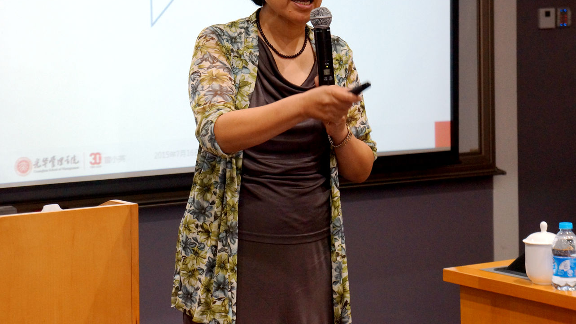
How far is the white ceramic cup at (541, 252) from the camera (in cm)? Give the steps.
Edge pixels: (543, 221), (537, 284)
Physical size ~ 14.6 cm
Size in pixels = sqrt((543 - 537)**2 + (284 - 221)**2) = 63 px
Focal length ~ 1530 px
Depth = focal length * physical size / size in pixels = 1530 * 14.6 / 63 = 354.6 cm
